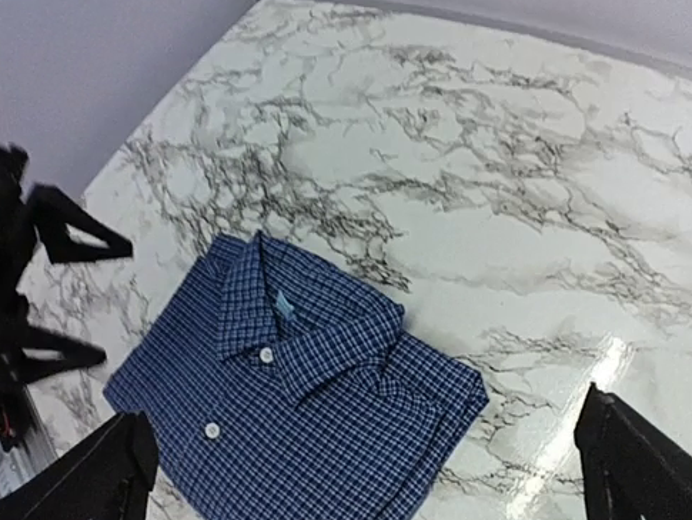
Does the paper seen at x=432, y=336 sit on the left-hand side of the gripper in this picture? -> no paper visible
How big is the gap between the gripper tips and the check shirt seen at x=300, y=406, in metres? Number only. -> 0.275
